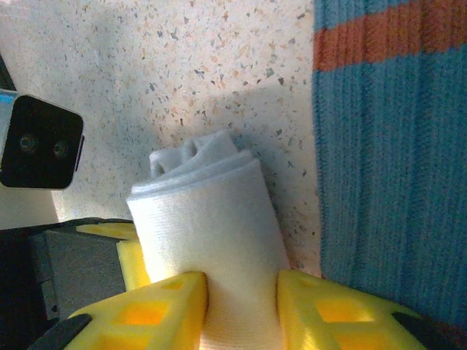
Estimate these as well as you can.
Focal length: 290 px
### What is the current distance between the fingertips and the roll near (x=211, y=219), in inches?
1.0 in.

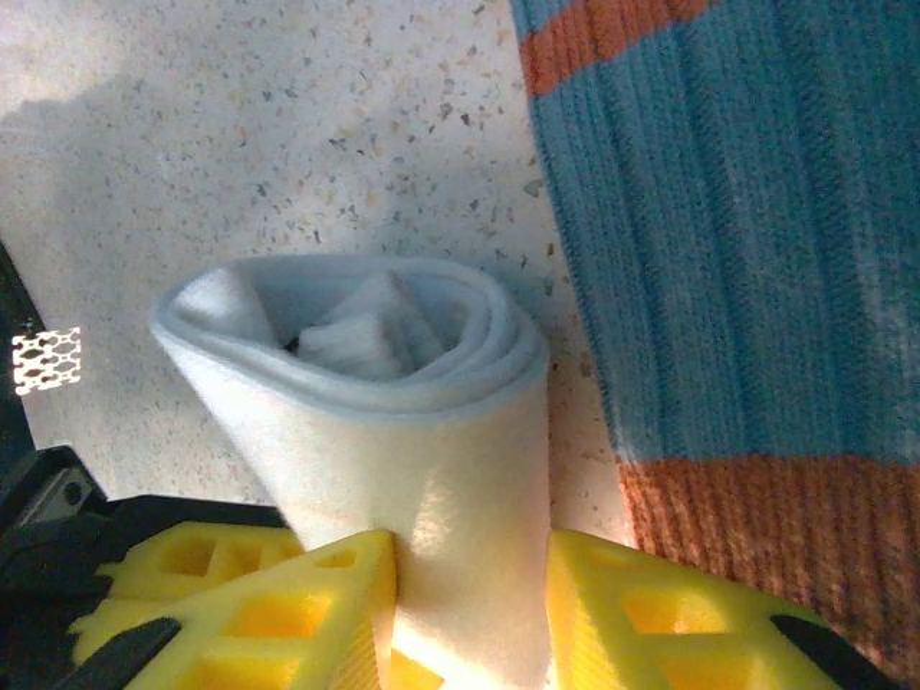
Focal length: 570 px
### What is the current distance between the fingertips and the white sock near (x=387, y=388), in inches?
1.3 in.

